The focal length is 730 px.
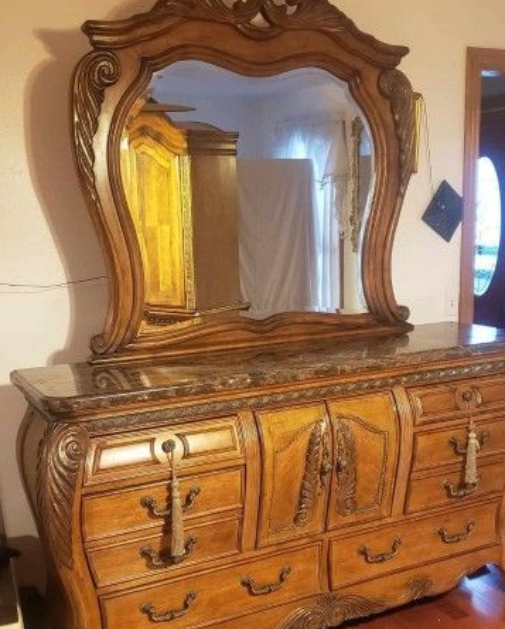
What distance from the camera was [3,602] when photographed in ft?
6.00

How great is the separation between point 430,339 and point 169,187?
970mm

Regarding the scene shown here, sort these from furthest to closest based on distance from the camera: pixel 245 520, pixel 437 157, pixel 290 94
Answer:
pixel 437 157 > pixel 290 94 > pixel 245 520

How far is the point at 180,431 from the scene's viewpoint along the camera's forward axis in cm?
186

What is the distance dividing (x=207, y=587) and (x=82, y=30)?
1.56 metres

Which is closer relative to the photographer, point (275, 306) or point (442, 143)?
point (275, 306)

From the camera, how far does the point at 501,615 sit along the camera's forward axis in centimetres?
234

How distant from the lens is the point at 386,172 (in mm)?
2483

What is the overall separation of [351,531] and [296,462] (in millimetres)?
329

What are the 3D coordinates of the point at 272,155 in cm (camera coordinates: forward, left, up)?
(233, -6, 50)

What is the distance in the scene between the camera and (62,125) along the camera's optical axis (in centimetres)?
225

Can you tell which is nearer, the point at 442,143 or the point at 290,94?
the point at 290,94

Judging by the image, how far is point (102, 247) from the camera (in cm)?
211

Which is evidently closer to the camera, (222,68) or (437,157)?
(222,68)

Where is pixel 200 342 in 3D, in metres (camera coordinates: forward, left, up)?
(2.24, 0.16, -0.09)

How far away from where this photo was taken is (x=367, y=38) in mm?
2385

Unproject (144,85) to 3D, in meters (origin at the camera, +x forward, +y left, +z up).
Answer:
(2.11, 0.30, 0.64)

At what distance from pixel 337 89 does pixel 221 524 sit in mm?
1420

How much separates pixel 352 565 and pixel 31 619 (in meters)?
1.01

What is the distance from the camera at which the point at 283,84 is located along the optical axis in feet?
7.64

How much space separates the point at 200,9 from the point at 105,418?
121 cm

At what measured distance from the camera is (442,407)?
222 cm

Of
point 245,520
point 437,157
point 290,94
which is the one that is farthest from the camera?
point 437,157
